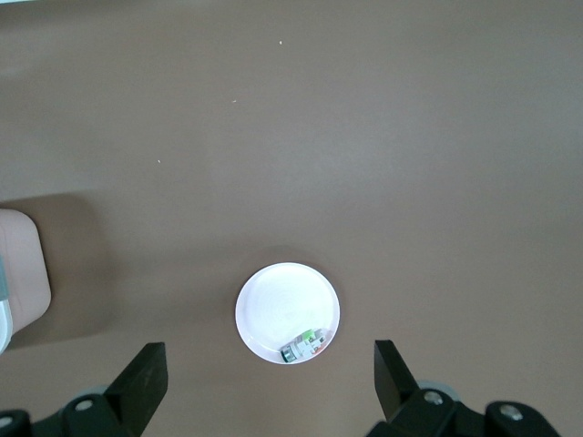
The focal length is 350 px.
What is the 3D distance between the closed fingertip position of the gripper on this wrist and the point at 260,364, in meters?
0.524

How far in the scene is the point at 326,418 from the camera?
2.151ft

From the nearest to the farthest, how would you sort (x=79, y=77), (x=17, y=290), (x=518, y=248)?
(x=17, y=290)
(x=79, y=77)
(x=518, y=248)

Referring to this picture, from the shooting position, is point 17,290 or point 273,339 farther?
point 273,339

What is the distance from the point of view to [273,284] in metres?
0.627

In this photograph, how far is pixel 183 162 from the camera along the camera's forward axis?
61.3cm

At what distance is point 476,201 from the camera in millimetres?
637

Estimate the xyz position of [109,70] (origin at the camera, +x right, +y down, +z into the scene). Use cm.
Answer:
(-31.4, -25.6, 59.7)

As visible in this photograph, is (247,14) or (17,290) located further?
(247,14)

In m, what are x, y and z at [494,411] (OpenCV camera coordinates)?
(0.055, 0.053, 0.096)

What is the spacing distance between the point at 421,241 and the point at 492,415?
0.572m

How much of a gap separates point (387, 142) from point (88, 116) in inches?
20.49

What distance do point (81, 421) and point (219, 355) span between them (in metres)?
0.581

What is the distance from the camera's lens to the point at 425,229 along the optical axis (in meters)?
0.637

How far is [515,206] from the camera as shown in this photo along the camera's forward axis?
2.099 feet

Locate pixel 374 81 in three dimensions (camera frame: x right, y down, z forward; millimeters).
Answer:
(142, -243, 615)

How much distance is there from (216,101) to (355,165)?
267 millimetres

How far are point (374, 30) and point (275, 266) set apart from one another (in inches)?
17.56

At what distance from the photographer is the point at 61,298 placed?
0.621 meters

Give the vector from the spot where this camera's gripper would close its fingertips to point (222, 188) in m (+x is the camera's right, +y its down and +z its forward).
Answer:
(-0.114, -0.114, 0.455)

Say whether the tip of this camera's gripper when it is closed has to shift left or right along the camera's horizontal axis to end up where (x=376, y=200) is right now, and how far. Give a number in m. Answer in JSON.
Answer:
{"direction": "right", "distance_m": 0.159}

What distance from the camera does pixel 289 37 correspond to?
0.604 metres

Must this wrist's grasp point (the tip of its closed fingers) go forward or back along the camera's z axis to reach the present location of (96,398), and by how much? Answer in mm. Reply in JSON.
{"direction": "back", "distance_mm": 55}

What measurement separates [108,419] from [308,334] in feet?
1.825

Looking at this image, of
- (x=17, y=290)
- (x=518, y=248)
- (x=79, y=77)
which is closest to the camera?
(x=17, y=290)

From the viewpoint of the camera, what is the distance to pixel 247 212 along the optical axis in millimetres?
623
